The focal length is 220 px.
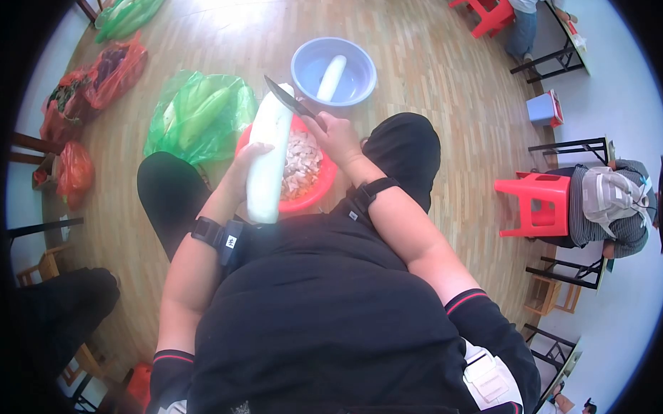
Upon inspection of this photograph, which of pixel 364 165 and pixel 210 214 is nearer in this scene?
pixel 210 214

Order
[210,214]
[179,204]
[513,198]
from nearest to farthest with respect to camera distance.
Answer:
[210,214], [179,204], [513,198]

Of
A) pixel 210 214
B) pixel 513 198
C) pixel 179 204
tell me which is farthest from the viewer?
pixel 513 198

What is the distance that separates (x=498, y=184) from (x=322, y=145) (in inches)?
45.70

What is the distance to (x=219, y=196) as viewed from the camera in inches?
12.20

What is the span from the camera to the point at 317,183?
0.738 m

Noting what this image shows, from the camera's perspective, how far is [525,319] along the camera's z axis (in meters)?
1.274

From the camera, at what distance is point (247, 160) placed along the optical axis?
0.312 meters

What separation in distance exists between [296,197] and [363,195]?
401 millimetres

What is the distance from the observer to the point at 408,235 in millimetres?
315

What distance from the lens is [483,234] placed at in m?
0.993

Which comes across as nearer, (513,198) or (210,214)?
(210,214)

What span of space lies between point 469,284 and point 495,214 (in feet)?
3.591

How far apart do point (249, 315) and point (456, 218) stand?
1021 millimetres

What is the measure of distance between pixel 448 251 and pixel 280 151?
11.85 inches

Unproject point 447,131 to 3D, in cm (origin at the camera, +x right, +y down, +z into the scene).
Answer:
(54.9, -35.9, 89.9)

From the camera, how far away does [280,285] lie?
0.686 feet

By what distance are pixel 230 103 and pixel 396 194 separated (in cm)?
64.3

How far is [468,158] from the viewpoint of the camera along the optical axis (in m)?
0.931

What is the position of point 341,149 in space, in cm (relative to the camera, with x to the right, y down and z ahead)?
(1.7, -9.8, 36.7)

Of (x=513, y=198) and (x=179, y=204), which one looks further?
(x=513, y=198)

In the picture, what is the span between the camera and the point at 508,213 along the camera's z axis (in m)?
1.046

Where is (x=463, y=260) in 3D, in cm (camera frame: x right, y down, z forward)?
(68.9, 28.6, 97.8)
